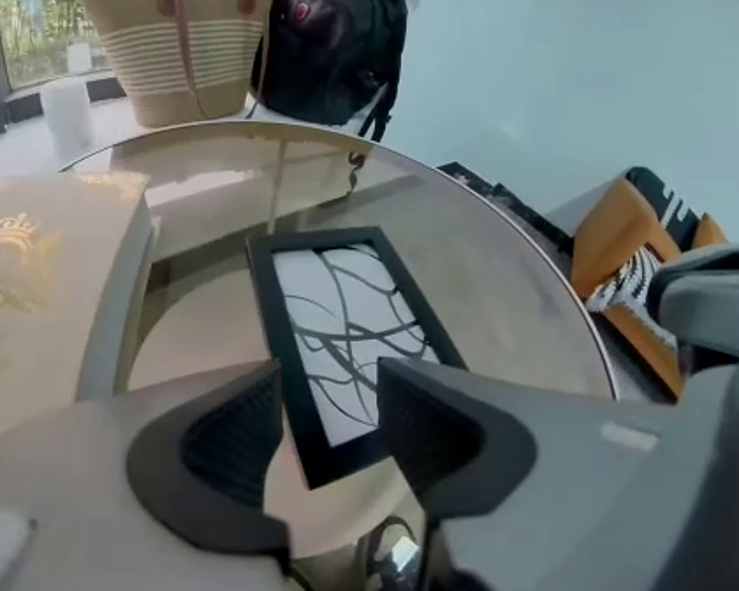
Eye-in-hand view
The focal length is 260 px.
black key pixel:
not found
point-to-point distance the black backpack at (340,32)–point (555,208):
141.9 centimeters
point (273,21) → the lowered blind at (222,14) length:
not in view
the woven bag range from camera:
20.3 centimeters
